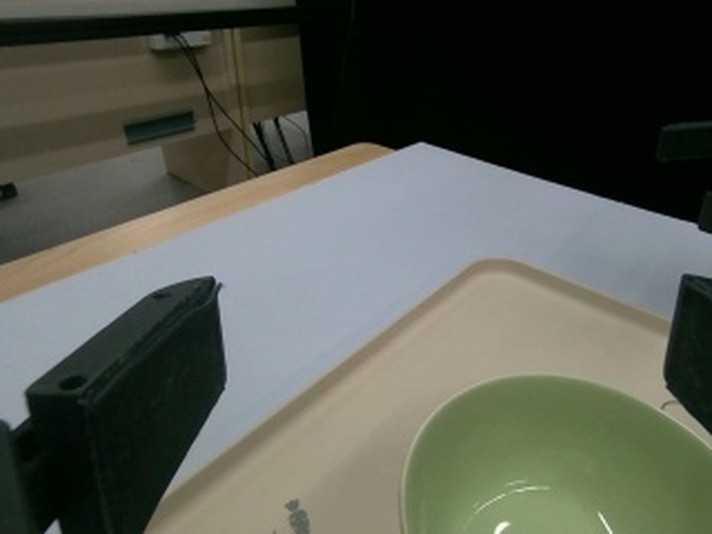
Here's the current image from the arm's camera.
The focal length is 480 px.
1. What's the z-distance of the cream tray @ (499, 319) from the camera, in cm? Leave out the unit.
33.6
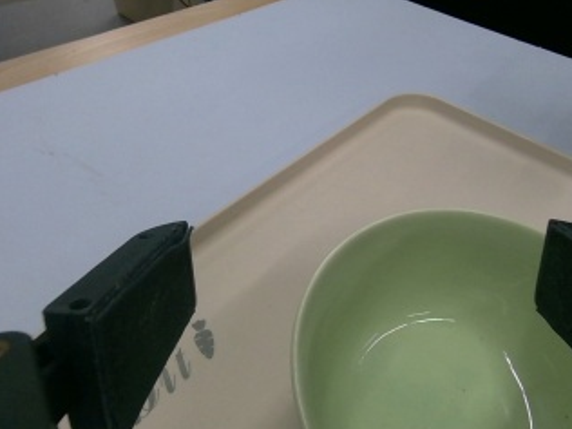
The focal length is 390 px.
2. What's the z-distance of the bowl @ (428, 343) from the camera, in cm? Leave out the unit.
17.9
